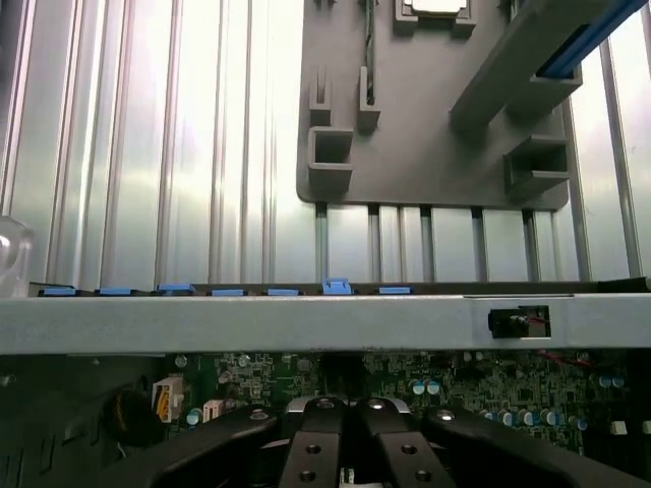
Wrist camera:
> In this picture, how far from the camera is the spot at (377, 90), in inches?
About 12.4 in.
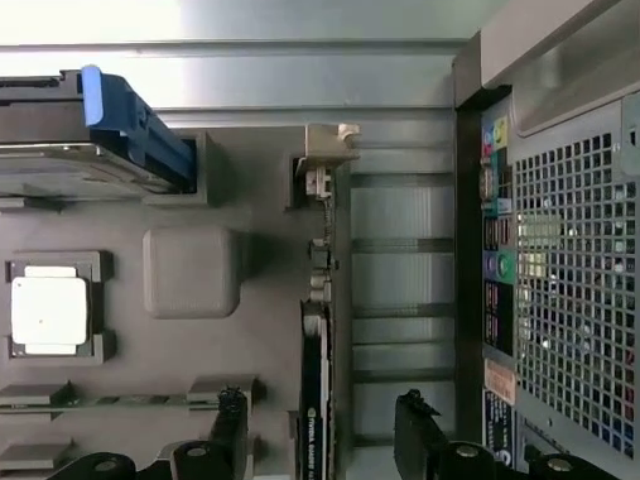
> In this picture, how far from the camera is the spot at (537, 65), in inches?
About 9.3 in.
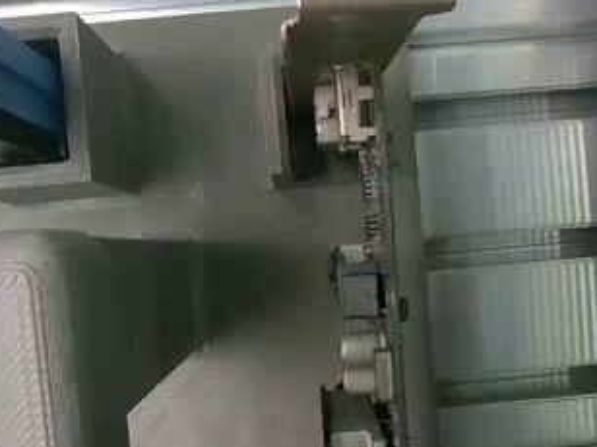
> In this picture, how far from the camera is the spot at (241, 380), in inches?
About 8.3 in.
